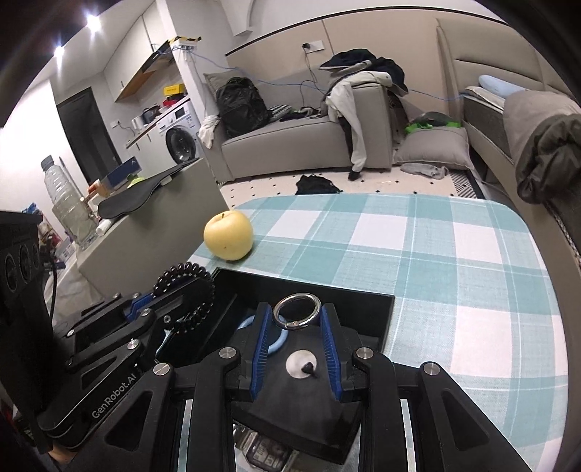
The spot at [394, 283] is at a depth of 23.3 centimetres.
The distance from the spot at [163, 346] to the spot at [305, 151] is 128.0 centimetres.
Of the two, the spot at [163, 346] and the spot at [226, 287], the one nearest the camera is the spot at [163, 346].
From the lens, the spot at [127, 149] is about 221.2 centimetres away.
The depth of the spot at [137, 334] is 8.8 centimetres.
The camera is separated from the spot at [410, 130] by 117.3 centimetres.
